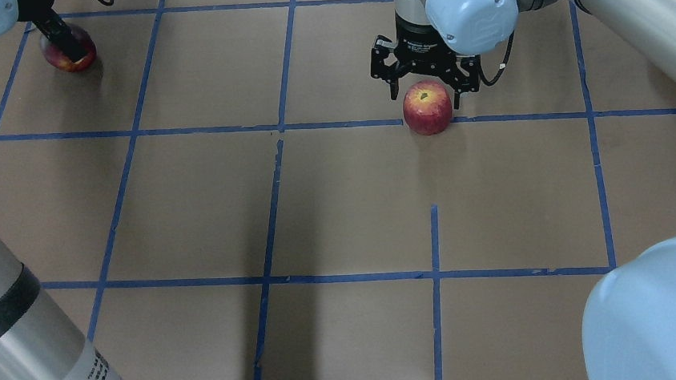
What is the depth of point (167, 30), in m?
0.986
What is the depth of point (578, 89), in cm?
89.6
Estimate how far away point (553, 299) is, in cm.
76.7
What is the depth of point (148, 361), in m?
0.763
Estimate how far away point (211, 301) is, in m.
0.786
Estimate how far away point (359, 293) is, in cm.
77.9
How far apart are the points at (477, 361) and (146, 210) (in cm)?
53.7
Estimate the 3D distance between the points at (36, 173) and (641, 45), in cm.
90.9
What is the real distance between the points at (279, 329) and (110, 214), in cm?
32.6
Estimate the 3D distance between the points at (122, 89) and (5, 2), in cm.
30.8
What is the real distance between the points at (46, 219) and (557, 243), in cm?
76.8
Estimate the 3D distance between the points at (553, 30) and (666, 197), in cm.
32.3
